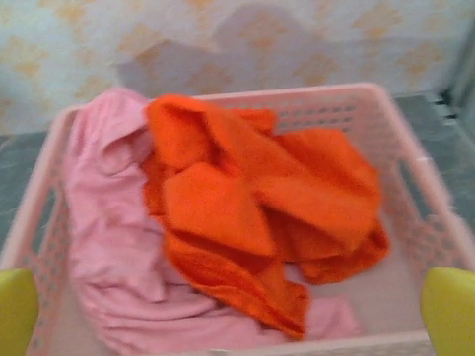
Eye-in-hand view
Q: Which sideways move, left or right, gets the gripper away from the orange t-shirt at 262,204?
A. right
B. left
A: B
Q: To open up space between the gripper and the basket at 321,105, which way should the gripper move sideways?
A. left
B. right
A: A
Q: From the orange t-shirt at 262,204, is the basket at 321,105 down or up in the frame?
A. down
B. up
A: B
